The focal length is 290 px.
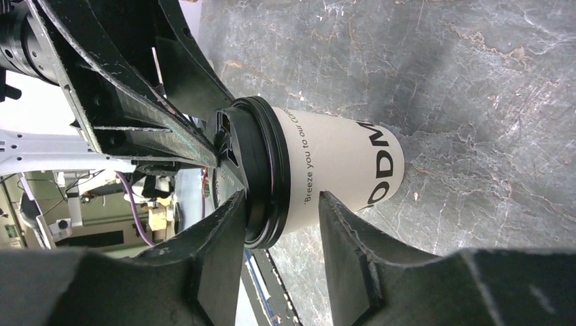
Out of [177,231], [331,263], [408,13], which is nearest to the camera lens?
[331,263]

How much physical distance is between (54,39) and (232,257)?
14.5 cm

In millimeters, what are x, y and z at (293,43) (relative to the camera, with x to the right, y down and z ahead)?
(7, -132, 322)

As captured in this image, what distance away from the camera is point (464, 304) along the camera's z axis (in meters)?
0.034

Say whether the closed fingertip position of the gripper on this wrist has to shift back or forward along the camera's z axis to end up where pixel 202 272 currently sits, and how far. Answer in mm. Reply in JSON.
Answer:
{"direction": "back", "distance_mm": 84}

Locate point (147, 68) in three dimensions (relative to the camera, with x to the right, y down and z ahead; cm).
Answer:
(-10.3, -7.1, 21.7)

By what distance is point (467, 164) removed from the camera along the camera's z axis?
0.550 ft

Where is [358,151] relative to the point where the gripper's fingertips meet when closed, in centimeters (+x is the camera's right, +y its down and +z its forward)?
(4.5, -2.4, 2.7)

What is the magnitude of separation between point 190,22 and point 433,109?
2.316 feet

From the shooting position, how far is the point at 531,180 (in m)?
0.142

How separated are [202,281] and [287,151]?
0.084 meters

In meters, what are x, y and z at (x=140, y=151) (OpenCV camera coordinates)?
(-0.099, -0.008, 0.198)

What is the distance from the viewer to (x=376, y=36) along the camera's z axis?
22.0 cm

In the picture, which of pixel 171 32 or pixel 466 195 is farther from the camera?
pixel 171 32

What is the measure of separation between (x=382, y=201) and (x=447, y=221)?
4.5cm

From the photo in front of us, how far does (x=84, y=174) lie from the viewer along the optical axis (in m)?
0.874

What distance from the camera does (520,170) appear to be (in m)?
0.146

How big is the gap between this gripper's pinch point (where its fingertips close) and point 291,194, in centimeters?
0.6

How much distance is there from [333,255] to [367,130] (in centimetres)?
11.4

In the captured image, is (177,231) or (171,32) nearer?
(171,32)

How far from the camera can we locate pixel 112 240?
5.892 metres

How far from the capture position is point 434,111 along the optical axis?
0.604ft

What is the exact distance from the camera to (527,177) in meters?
0.143

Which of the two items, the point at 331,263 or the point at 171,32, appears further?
the point at 171,32

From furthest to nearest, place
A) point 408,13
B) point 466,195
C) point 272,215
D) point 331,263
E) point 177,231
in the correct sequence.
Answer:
point 177,231, point 408,13, point 466,195, point 272,215, point 331,263

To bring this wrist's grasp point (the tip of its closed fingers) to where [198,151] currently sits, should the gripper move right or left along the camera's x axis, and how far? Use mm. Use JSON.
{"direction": "left", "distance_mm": 55}

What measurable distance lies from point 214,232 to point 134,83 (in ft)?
0.392
